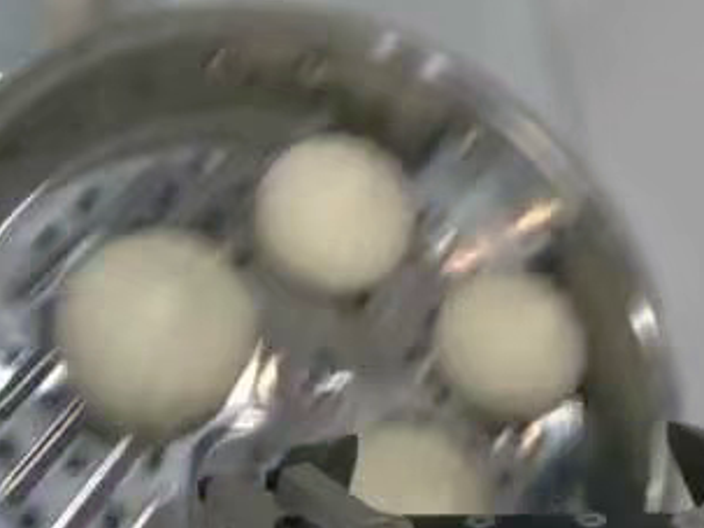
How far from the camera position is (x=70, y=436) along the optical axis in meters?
0.31

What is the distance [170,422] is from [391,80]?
183 millimetres

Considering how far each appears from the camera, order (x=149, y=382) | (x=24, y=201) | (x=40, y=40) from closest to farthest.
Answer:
1. (x=149, y=382)
2. (x=24, y=201)
3. (x=40, y=40)

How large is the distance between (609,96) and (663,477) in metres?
0.45

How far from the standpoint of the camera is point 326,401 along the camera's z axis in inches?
13.33

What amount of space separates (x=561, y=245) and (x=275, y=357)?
0.15 metres

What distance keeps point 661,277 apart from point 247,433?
0.40 metres

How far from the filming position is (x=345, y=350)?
0.35 metres

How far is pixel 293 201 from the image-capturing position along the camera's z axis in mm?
338

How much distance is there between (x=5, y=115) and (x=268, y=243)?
4.31 inches

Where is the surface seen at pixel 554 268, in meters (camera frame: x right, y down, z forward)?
(0.103, 0.002, 0.379)

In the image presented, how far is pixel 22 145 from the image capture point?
1.043ft

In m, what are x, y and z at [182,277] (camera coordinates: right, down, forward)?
(-0.062, 0.005, 0.304)

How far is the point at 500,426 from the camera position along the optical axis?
13.98 inches

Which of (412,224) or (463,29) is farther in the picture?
(463,29)

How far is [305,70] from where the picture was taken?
36.6cm

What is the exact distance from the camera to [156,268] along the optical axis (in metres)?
0.30

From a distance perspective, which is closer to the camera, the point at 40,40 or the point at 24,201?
the point at 24,201

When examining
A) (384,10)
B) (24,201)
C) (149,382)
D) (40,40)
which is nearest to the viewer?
(149,382)

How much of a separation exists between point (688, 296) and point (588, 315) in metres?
0.25

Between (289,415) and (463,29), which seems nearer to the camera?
(289,415)

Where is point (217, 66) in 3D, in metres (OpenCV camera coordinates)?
(-0.058, -0.088, 0.355)

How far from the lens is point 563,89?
0.73 meters
